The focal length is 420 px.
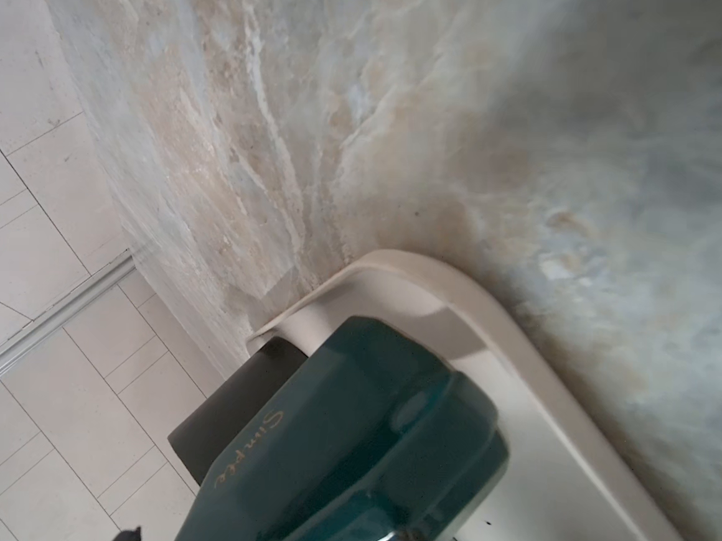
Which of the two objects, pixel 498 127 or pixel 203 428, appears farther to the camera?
pixel 203 428

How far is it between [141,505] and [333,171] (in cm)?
76.5

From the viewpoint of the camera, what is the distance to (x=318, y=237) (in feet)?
0.569

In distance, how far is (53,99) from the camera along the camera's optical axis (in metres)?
0.338

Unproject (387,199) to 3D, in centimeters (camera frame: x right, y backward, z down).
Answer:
(0.6, -13.1, -1.9)

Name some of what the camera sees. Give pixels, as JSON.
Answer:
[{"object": "teal mug", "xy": [337, 430]}]

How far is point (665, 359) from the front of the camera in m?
0.101

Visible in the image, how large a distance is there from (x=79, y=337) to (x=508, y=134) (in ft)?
2.629

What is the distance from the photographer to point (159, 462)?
2.233ft

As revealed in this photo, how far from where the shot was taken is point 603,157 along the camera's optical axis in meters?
0.087

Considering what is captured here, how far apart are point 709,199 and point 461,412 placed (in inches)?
2.96

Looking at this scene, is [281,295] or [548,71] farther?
[281,295]

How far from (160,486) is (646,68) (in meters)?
0.820

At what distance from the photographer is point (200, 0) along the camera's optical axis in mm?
136

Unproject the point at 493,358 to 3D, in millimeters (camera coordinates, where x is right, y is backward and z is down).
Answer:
(38, -135, 26)

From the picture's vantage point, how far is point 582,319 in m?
0.109

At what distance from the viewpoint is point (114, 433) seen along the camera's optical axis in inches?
25.95

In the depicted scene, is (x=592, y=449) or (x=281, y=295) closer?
(x=592, y=449)
